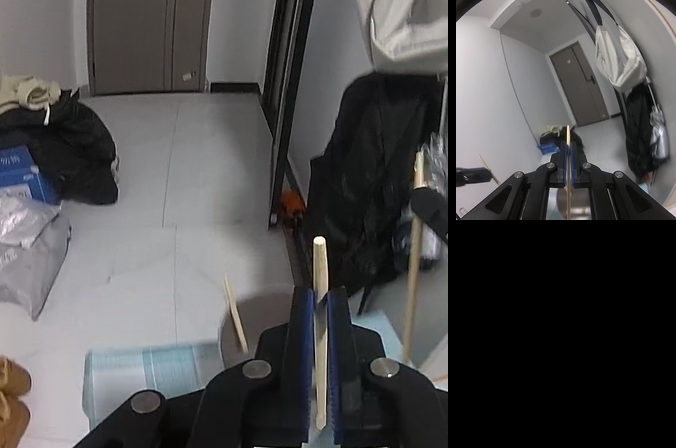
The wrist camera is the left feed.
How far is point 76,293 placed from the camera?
1.076 m

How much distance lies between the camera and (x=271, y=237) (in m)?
1.282

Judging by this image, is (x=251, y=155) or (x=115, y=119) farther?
(x=115, y=119)

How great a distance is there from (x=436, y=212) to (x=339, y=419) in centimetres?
14.9

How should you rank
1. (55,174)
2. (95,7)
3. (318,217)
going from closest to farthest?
(318,217), (55,174), (95,7)

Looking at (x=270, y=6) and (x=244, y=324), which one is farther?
(x=270, y=6)

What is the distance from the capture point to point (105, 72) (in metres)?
2.318

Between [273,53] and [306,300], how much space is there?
2237 millimetres

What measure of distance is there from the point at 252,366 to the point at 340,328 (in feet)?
0.092

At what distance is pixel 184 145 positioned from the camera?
1.824m

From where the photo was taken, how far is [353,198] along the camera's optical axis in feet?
1.768

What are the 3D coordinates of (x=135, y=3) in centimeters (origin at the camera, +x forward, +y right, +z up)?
(201.8, -68.1, 142.6)

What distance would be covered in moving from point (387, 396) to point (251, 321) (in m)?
0.275

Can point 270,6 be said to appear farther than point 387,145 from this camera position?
Yes

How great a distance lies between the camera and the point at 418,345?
0.603 meters

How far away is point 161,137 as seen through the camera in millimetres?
1895

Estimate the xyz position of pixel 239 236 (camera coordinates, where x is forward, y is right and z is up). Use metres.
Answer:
(1.291, 0.056, -0.046)

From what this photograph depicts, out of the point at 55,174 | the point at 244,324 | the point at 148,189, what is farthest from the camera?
the point at 148,189

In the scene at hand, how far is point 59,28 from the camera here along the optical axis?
70.17 inches

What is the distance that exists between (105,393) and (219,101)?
7.110 feet

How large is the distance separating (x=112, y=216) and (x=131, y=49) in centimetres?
145.6

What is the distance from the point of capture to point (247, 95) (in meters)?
2.426

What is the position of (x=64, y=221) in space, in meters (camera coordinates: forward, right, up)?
(1.234, -0.600, 0.004)
